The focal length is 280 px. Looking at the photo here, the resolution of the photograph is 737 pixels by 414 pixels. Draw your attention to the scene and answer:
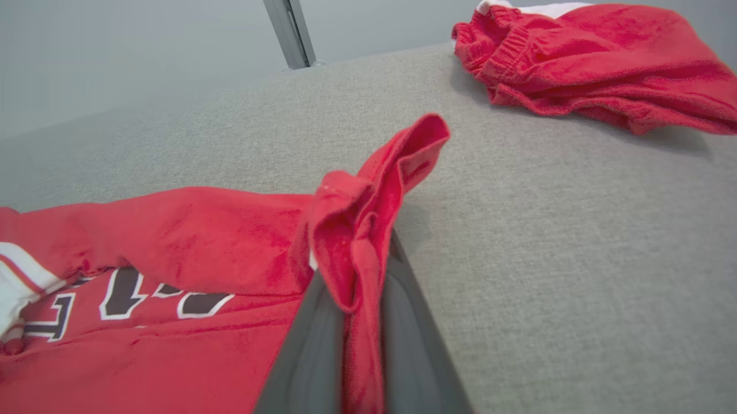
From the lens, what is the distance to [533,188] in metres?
0.165

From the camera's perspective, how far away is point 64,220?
17.4 cm

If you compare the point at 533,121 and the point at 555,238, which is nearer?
the point at 555,238

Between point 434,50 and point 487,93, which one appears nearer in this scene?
point 487,93

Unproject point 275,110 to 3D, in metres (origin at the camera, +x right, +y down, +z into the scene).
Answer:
(-0.087, -0.087, 0.267)

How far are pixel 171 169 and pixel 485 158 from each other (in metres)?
0.244

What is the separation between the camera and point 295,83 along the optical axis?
0.310 metres

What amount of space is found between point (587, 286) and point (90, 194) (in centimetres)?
35.6

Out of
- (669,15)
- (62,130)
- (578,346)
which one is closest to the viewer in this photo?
(578,346)

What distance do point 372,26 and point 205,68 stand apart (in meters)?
0.378

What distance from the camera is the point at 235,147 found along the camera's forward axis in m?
0.236

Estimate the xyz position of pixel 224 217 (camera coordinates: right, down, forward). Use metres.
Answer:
(-0.080, 0.008, 0.159)

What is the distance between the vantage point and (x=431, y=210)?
0.540ft

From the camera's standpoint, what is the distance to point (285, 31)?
22.62 inches

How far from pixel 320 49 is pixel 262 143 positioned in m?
0.470

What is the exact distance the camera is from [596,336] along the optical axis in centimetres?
11.5

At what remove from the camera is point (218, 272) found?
0.143 meters

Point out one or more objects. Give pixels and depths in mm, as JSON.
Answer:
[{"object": "red garment", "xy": [173, 242], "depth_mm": 152}, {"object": "grey padded table", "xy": [576, 229], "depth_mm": 145}]
